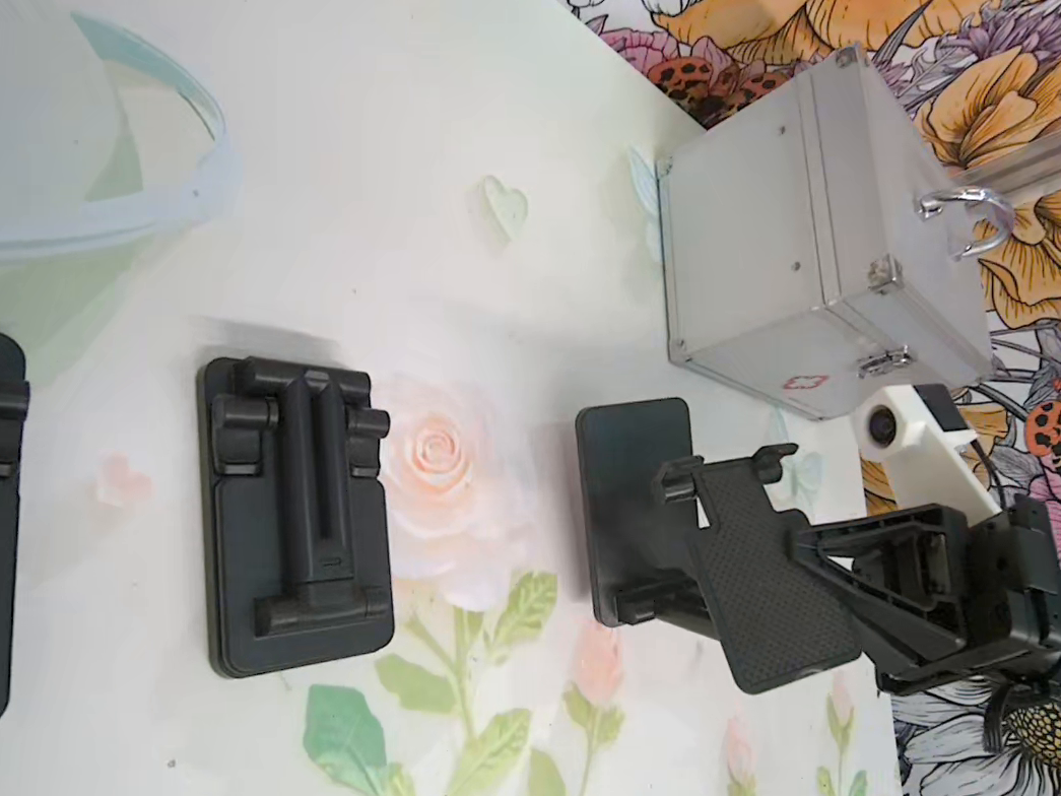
Q: Not the length, the width: how wide is the black phone stand at (293, 427) in cm? Tell me briefly.
A: 6.9 cm wide.
Q: When you look at this photo, can you tell me which of the two, the metal case at (821, 283) or the black phone stand at (293, 427), is positioned farther away from the camera that took it? Answer in a sentence.
A: That would be the metal case.
Q: how far between the metal case at (821, 283) and the black phone stand at (293, 427)
Give it in cm. Tell me briefly.
A: Around 32.6 cm, point to point.
